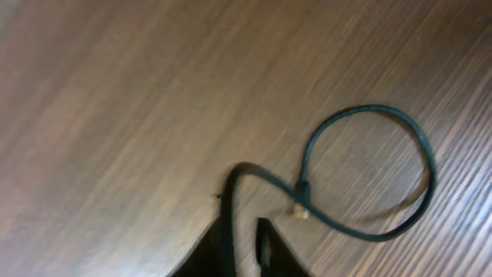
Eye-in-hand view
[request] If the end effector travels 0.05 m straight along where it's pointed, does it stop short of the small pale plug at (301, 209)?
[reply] yes
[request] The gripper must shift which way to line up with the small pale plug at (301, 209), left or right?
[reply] right
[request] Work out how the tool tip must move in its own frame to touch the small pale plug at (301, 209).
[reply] right by 0.053 m, down by 0.083 m and forward by 0.109 m
